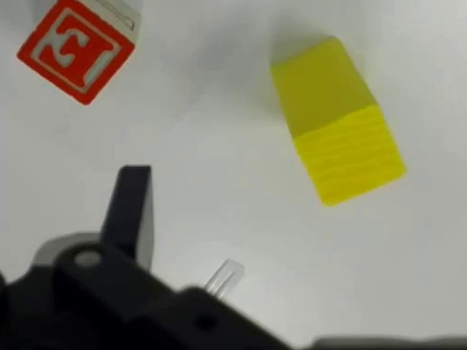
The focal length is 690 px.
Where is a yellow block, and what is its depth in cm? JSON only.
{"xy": [339, 130], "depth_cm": 20.0}
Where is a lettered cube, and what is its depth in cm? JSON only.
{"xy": [77, 48], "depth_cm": 21.9}
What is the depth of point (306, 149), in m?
0.203
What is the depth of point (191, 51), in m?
0.254
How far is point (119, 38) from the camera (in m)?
0.218
